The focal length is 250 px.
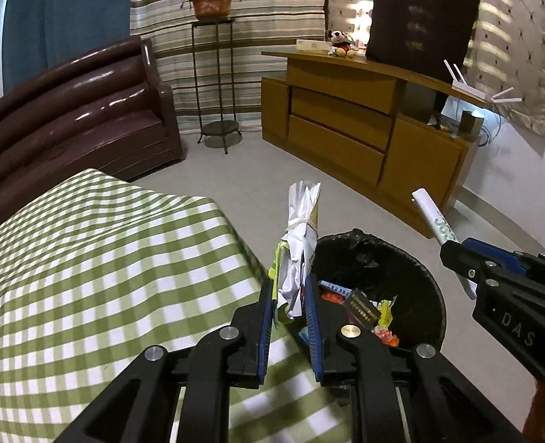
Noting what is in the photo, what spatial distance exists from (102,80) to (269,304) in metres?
2.066

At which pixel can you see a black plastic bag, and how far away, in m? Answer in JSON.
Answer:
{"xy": [426, 271], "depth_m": 0.278}

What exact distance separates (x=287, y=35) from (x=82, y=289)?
6.358 feet

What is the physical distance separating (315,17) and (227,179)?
1390mm

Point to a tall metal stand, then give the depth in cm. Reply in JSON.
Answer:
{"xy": [218, 22], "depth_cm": 112.0}

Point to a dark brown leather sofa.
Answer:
[71, 123]

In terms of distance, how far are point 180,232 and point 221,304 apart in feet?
0.299

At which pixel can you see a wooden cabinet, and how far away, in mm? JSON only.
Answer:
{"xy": [365, 126], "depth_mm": 1011}

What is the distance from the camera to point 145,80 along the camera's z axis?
4.883 feet

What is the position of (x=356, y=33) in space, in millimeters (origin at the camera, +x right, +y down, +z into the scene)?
(534, -1261, 1224)

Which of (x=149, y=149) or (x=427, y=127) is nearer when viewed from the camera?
(x=427, y=127)

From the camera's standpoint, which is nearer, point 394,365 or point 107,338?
point 394,365

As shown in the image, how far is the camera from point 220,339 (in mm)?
72

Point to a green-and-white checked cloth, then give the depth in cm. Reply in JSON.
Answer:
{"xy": [96, 267], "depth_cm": 19.1}

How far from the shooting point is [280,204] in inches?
47.47

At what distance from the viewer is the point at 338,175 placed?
1316 mm

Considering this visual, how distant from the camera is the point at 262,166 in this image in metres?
1.481

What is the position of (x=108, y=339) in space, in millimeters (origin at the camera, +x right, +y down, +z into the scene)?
(-131, 91, 145)

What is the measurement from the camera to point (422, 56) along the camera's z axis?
923mm

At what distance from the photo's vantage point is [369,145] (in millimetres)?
1048

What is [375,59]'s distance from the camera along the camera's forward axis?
3.816ft

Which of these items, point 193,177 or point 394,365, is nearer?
point 394,365
